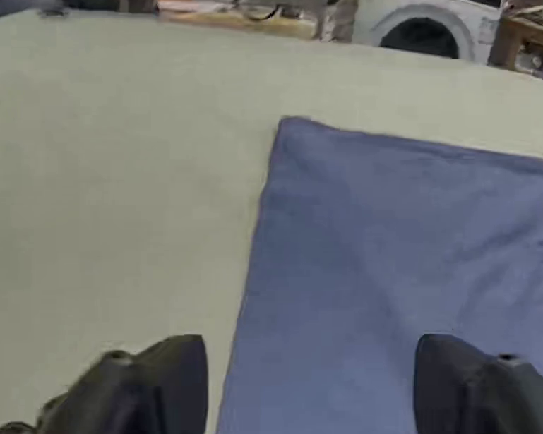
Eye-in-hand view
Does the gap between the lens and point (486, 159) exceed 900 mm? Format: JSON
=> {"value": false}
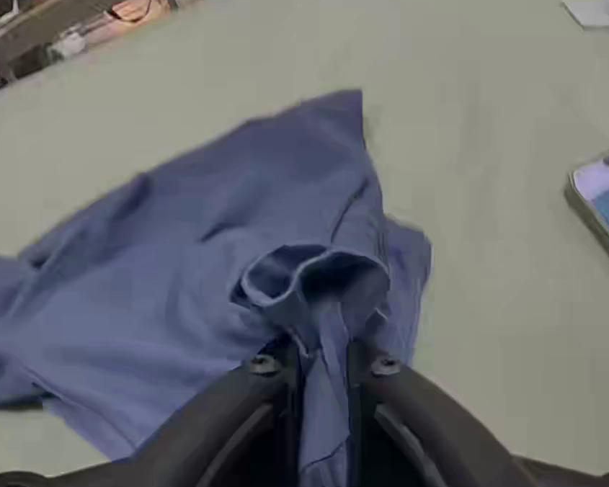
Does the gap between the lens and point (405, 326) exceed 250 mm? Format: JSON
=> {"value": false}
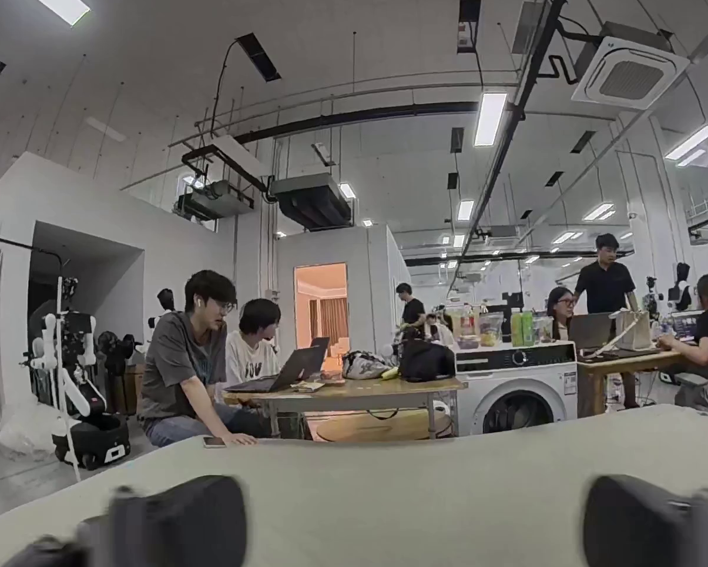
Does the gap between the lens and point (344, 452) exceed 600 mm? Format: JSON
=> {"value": true}
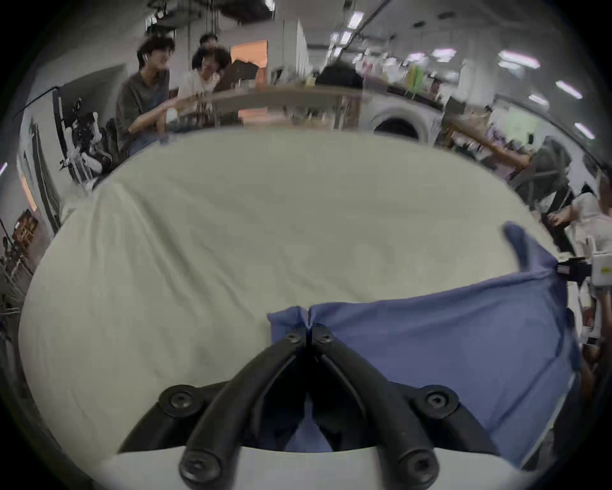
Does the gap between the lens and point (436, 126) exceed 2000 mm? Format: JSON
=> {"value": false}
